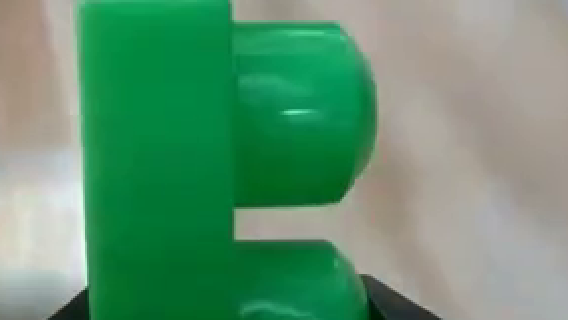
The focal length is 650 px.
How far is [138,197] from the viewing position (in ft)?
0.253

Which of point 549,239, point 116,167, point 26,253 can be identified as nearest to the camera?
point 116,167

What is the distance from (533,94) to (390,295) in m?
0.266

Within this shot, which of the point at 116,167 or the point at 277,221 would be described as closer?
the point at 116,167

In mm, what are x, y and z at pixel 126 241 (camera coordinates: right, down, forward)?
(-20, 10, 77)

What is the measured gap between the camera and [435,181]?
1.008 feet

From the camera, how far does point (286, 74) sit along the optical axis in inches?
3.33

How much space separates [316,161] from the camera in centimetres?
8.6

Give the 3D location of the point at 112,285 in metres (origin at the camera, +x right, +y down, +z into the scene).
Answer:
(-0.021, 0.016, 0.077)

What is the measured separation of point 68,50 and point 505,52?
9.34 inches

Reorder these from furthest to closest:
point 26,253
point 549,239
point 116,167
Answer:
1. point 549,239
2. point 26,253
3. point 116,167

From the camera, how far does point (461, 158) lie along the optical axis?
1.037 ft

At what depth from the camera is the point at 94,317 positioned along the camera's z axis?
78 millimetres

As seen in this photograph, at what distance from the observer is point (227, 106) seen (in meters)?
0.078

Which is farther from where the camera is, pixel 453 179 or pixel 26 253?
pixel 453 179

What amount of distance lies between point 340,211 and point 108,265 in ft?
0.736

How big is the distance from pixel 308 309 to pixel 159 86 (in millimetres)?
35

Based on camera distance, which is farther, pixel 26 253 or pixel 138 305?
pixel 26 253

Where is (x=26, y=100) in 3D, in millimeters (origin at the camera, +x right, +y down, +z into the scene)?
(-143, -33, 340)

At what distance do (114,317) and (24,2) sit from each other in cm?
36.6

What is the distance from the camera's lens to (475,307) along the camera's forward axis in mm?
269

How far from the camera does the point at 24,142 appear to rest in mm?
321

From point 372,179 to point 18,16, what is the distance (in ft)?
0.784
